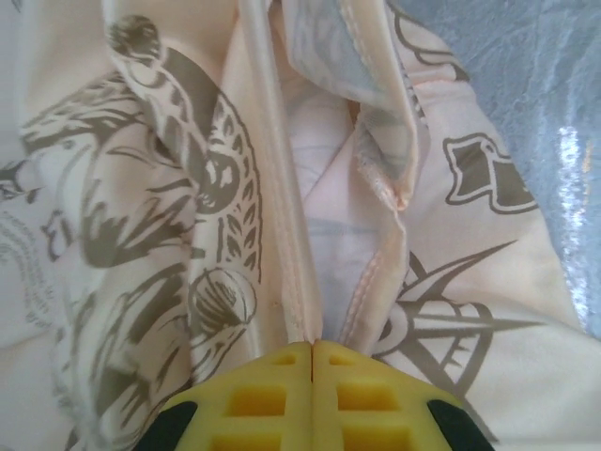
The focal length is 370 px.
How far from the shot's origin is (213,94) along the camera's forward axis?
0.399 feet

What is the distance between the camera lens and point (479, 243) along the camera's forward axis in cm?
12.2

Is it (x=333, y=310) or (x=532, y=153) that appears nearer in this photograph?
(x=333, y=310)

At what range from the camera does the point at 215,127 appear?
11.5 centimetres

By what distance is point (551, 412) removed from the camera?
10.5 centimetres

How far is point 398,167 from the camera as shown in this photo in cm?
11.1

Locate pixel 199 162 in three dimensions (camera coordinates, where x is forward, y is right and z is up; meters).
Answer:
(0.120, -0.035, 0.021)

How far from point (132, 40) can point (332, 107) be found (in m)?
0.066

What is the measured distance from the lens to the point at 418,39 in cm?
12.5

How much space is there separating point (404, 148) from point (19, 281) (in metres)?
0.161

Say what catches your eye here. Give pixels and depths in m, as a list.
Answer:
- t-shirt (169, 216): 0.118 m

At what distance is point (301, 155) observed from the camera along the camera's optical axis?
0.125 m

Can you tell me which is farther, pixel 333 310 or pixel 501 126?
pixel 501 126

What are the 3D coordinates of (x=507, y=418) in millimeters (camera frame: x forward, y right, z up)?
(106, 59, -56)

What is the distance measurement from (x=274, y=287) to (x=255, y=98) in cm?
6.0

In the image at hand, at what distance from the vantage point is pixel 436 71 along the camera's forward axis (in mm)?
125

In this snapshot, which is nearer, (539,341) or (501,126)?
(539,341)

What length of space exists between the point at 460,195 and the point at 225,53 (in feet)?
0.302
